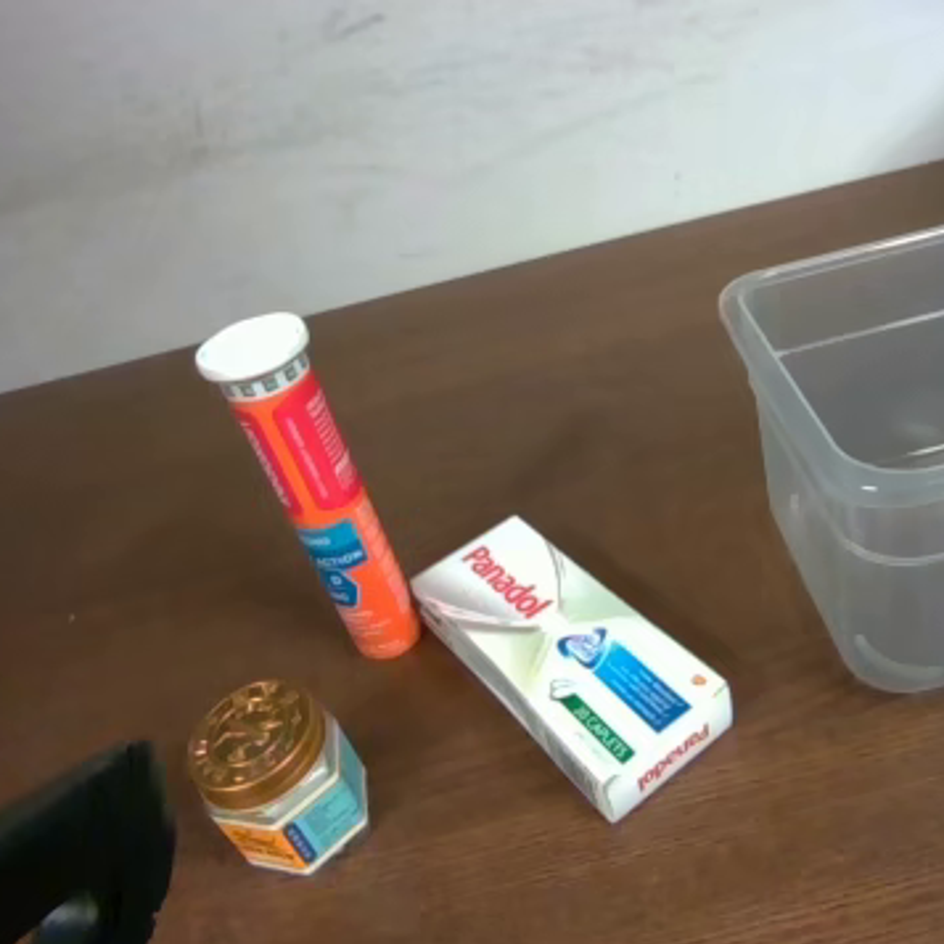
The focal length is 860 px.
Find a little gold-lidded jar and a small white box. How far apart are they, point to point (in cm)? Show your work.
Little gold-lidded jar: at (276, 765), depth ~ 24.3 cm
Small white box: at (617, 699), depth ~ 26.7 cm
Difference across the image ~ 9.8 cm
Depth difference = 26.7 - 24.3 = 2.4 cm
Distance = sqrt(difference across the image**2 + depth difference**2) = sqrt(9.8**2 + 2.4**2) = 10.1 cm
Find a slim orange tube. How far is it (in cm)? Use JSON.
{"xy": [252, 358], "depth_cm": 25.5}
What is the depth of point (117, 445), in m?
0.504
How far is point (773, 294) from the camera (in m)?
0.300
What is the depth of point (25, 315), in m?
0.595
